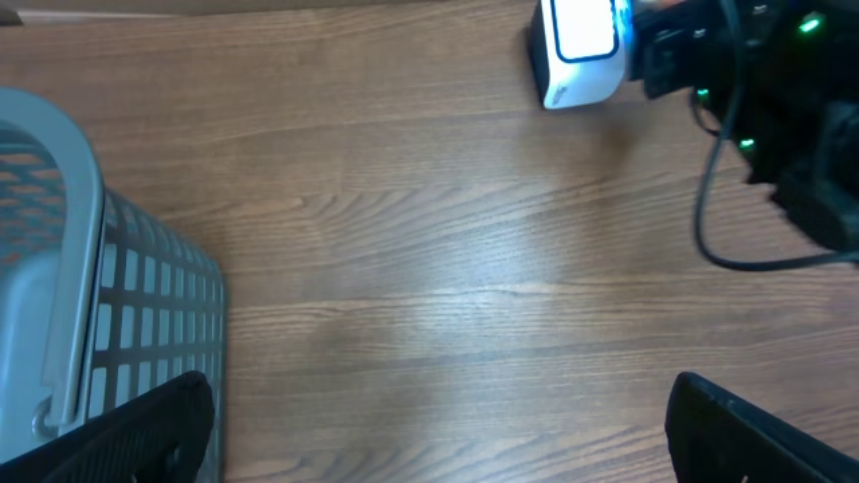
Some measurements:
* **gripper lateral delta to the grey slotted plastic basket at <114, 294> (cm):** left 19
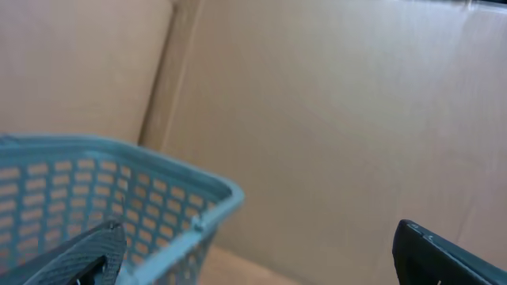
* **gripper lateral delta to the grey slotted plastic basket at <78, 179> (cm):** left 29
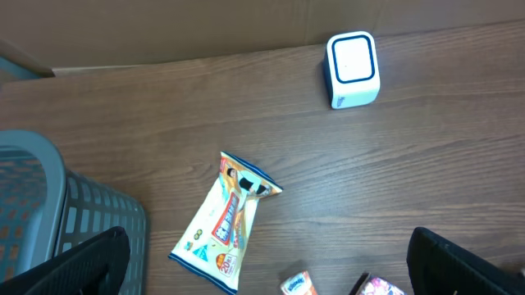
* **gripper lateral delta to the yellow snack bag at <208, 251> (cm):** left 10
